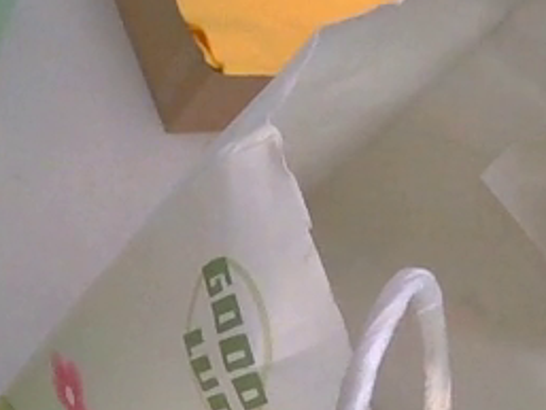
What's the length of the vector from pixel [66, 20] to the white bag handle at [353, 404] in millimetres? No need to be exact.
434 mm
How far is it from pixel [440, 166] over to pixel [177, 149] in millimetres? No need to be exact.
246 mm
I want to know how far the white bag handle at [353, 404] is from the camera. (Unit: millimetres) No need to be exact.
76 mm
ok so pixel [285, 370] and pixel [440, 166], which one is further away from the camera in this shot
pixel [440, 166]
